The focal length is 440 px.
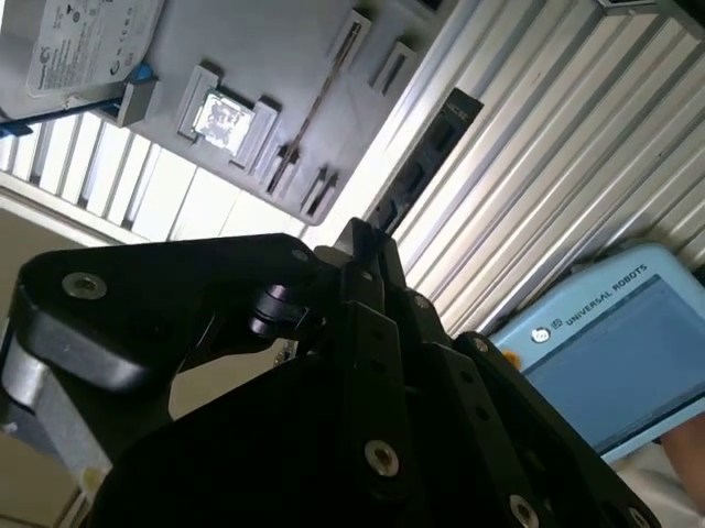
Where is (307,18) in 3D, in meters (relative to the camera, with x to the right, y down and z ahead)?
(-0.030, -0.169, 0.297)

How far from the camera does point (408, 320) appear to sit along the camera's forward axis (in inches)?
4.45

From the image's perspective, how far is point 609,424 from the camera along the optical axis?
1.478ft

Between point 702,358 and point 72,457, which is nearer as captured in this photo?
point 72,457

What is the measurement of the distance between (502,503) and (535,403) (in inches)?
1.67

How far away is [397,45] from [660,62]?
197 mm

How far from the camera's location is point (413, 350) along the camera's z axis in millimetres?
103

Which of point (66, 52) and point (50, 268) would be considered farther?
point (66, 52)

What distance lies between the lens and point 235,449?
6.5cm

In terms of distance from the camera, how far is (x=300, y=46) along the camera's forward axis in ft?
1.002

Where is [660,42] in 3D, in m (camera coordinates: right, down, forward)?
(0.221, -0.158, 0.308)

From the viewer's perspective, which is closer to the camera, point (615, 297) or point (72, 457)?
point (72, 457)

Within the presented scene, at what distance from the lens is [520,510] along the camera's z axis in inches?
2.46

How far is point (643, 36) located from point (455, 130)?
279 mm

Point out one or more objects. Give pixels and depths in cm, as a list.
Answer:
- ram [315, 105]: 32.4 cm

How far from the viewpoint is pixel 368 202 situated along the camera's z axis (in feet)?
1.211

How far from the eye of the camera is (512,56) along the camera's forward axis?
314mm

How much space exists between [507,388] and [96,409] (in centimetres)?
8.3
